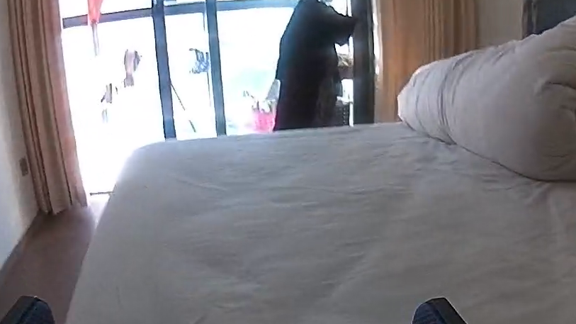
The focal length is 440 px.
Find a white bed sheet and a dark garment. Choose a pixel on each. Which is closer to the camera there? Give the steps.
White bed sheet: pixel (227, 252), depth ≈ 82.4 cm
Dark garment: pixel (309, 59), depth ≈ 236.0 cm
Depths: 82.4 < 236.0
Answer: white bed sheet
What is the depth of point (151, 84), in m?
2.88
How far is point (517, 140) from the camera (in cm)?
106.0
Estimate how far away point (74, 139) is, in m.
2.58
